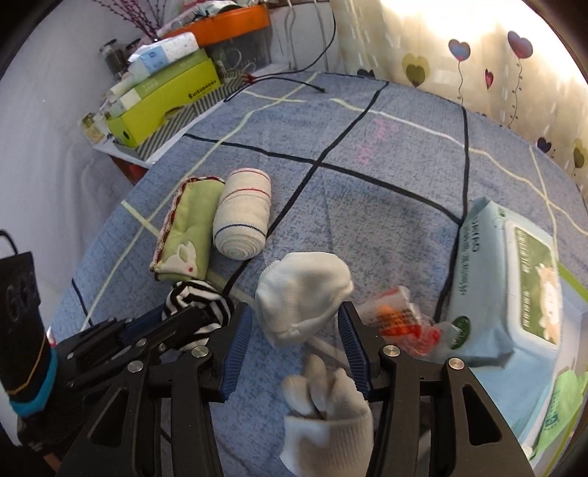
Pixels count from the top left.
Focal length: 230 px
How far back from the lens is the white sock at column 301, row 297? No need to be exact.

13 cm

How far back from the lens is point column 256, row 247? No need to be exact.

18 cm

How far back from the lens is point column 480, row 312? No need to be exact.

10 cm

How far back from the lens is point column 472, row 212? No need to be exact.

15 cm

How far back from the lens is point column 405, row 243? No need to be exact.

18 cm

How far back from the lens is point column 209, row 247? No need to be exact.

19 cm

How far does the camera sit from point column 135, row 311? No need to be exact.

19 cm

How far away does point column 214, row 270 sit from the point where this was shot? No need to be exact.

20 cm

